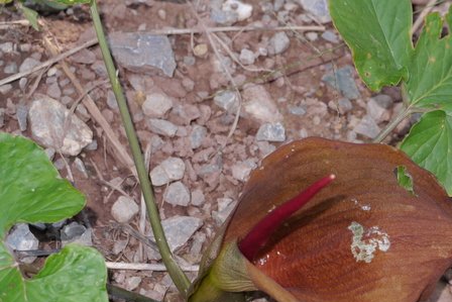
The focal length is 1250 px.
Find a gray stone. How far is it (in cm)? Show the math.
Position in the image: (143, 53)
Edge pixels: (109, 41), (176, 63)
Apparent size = √((176 - 109)² + (63 - 41)²) = 71 px
True size ≈ 2.9 cm
Depth = focal length · true size / apparent size = 1250 · 2.9 / 71 = 51.1 cm
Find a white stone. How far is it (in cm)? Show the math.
Position in the image: (58, 127)
Edge pixels: (29, 106), (85, 146)
Apparent size = √((85 - 29)² + (146 - 106)²) = 69 px
True size ≈ 2.7 cm
Depth = focal length · true size / apparent size = 1250 · 2.7 / 69 = 48.9 cm
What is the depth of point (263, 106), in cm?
52.7
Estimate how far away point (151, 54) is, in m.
0.52
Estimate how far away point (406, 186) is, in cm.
45.4
